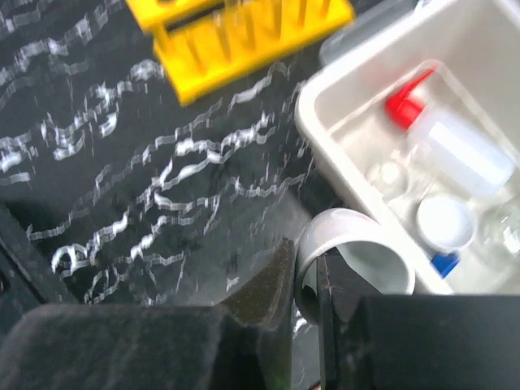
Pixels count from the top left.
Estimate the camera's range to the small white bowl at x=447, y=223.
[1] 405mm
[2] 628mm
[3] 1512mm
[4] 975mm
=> [1]
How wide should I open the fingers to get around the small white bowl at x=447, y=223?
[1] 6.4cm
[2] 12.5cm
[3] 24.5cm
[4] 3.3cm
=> [1]
